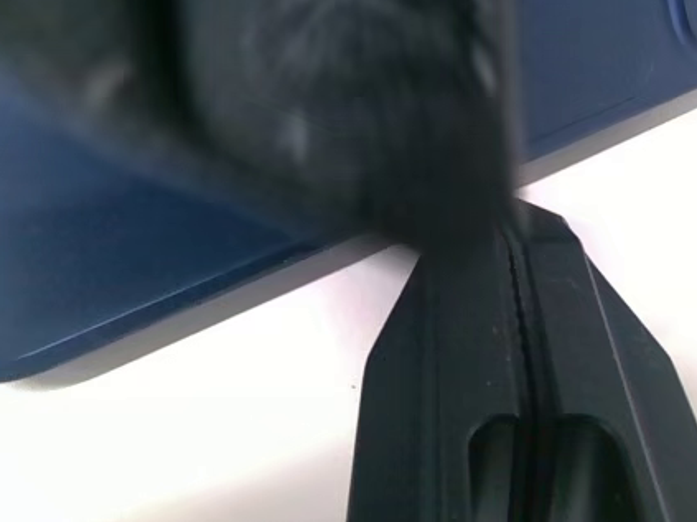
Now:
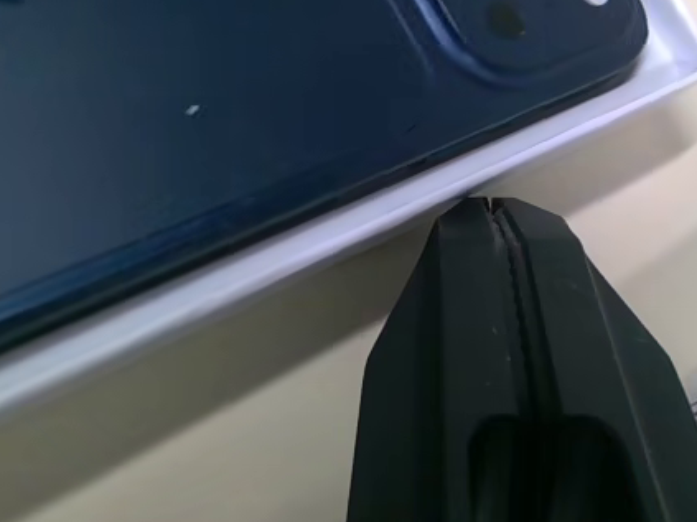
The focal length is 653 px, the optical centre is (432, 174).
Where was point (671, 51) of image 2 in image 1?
out of view
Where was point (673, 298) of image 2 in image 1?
out of view
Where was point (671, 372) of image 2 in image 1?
on the gripper
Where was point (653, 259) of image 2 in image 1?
out of view
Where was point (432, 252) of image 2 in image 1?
on the gripper
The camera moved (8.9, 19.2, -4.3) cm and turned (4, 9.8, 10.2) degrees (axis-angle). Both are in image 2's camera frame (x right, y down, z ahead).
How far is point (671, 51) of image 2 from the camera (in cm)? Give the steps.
Same point in image 1: out of view, so can't triangulate
Depth by eye ≈ 11.8 cm
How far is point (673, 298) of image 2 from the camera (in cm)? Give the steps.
Same point in image 1: out of view, so can't triangulate
Depth by eye ≈ 11.4 cm
